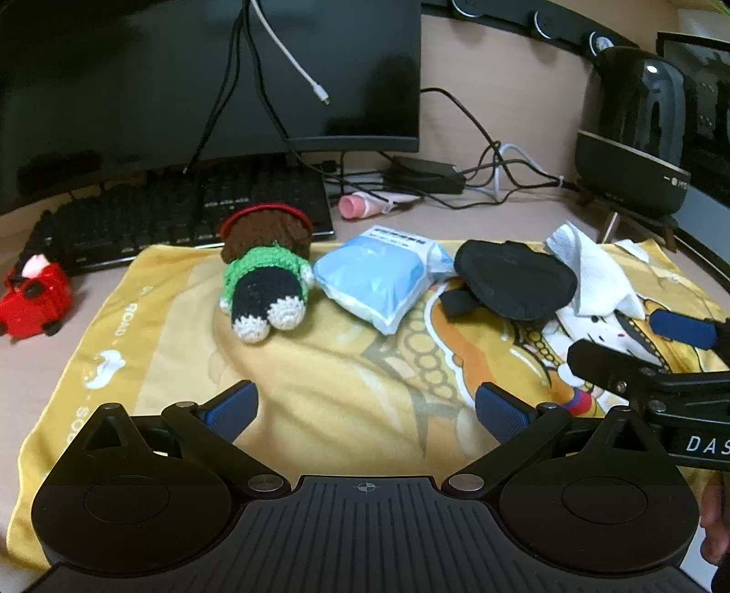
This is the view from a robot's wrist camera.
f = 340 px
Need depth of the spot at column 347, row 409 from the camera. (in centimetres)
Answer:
17.8
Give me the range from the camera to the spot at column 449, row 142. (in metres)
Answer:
0.513
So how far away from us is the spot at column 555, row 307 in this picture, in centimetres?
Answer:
20.5
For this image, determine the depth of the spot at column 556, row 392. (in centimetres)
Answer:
18.6
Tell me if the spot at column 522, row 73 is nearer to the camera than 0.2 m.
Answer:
no
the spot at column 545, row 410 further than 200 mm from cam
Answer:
no
